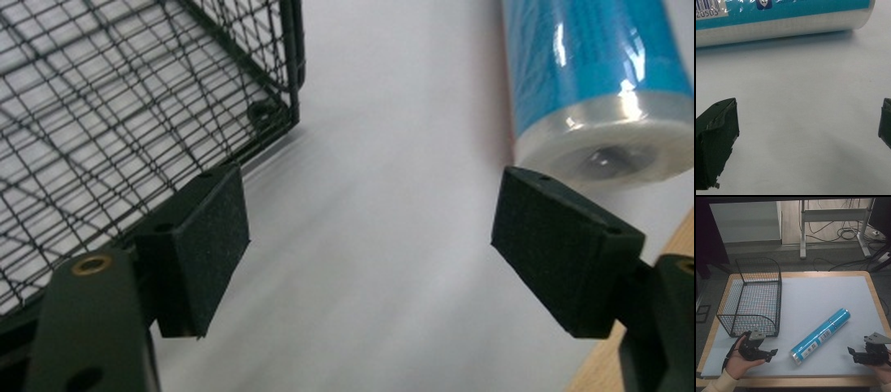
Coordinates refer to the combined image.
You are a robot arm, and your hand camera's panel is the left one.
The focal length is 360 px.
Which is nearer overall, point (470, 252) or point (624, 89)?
point (624, 89)

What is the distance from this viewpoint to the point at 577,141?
124 mm

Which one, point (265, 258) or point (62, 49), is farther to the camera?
point (62, 49)

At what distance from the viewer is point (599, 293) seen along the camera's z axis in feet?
0.235

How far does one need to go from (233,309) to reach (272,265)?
0.072 ft

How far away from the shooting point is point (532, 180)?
9.0 cm

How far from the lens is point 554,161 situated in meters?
0.136

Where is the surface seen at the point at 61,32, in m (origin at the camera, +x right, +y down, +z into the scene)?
(-0.139, -0.080, 0.172)

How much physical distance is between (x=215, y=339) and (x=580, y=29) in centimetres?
18.1

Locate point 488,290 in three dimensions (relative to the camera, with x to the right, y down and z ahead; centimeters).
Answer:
(5.8, 3.8, 14.5)

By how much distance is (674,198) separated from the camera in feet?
0.552

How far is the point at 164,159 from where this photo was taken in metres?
0.153

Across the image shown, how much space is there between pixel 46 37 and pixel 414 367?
225 millimetres

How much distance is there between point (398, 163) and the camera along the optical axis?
16.3cm

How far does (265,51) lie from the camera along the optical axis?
18.0cm

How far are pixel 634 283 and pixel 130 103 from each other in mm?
188

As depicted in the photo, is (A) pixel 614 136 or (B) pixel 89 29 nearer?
(A) pixel 614 136
